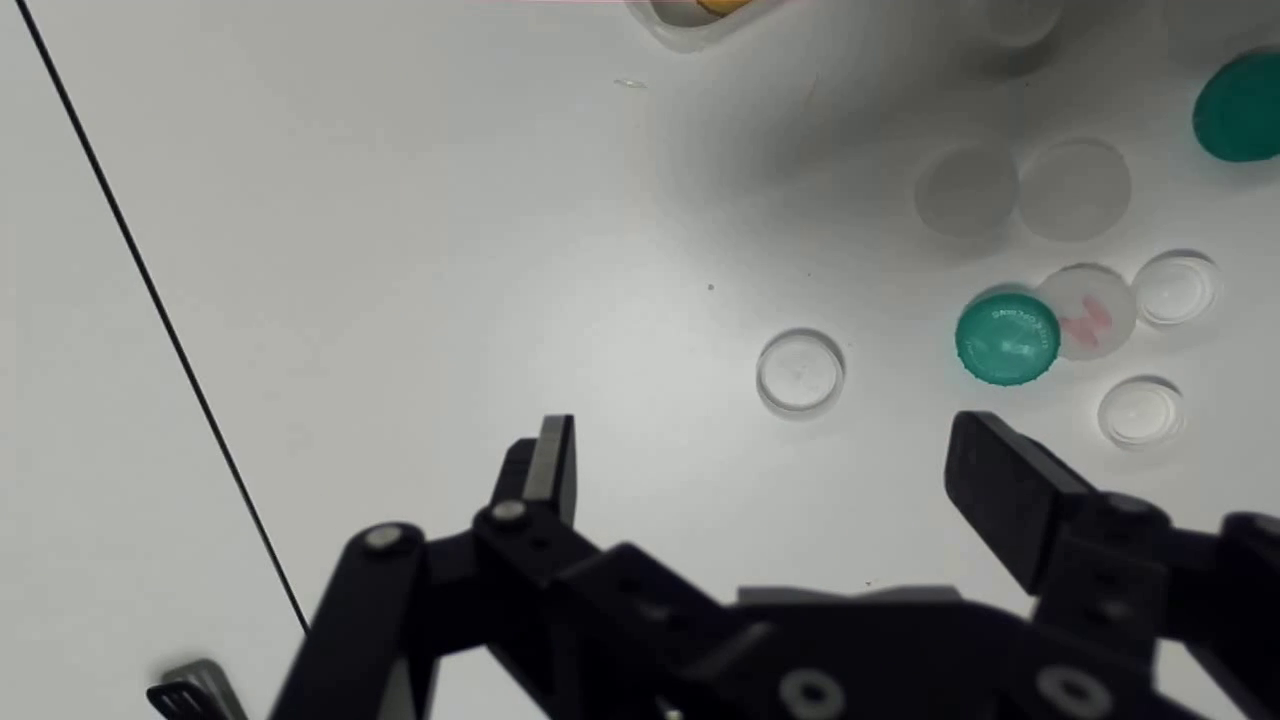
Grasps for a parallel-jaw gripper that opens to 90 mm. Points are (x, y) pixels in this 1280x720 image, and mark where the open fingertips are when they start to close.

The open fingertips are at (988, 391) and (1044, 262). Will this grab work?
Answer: Yes

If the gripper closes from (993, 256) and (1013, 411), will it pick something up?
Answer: Yes

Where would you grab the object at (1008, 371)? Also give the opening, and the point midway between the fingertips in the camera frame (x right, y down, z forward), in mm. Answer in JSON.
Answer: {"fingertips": [[1011, 409], [1032, 254]], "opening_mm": 70, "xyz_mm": [172, -11, 301]}

